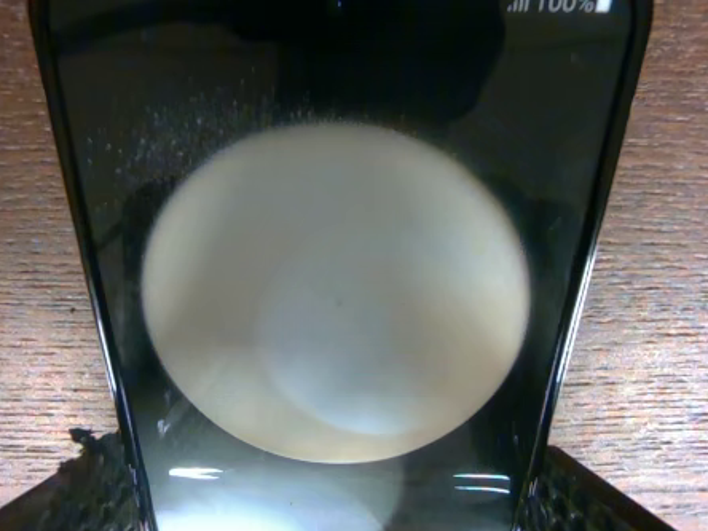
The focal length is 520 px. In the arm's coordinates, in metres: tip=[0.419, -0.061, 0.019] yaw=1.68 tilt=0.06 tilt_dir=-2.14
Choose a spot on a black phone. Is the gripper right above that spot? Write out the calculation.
Black phone: at (257, 499)
Spot straight below the gripper: (337, 471)
Error right in the image: about -0.013 m
Error up in the image: about -0.001 m
Image right, in the arm's axes = (cos(yaw), sin(yaw)) = (cos(1.68), sin(1.68)) = (-0.109, 0.994)
Image up, in the arm's axes = (-sin(yaw), cos(yaw)) = (-0.994, -0.109)
Move = error right * image right + error up * image up = -0.013 * (-0.109, 0.994) + (-0.001) * (-0.994, -0.109) = (0.002, -0.013) m
Target = tip + move = (0.419, -0.061) + (0.002, -0.013) = (0.421, -0.074) m
Distance to move = sqrt(0.002^2 + (-0.013)^2) = 0.013 m
Lined up (within 0.02 m)? 0.013 < 0.02, so yes
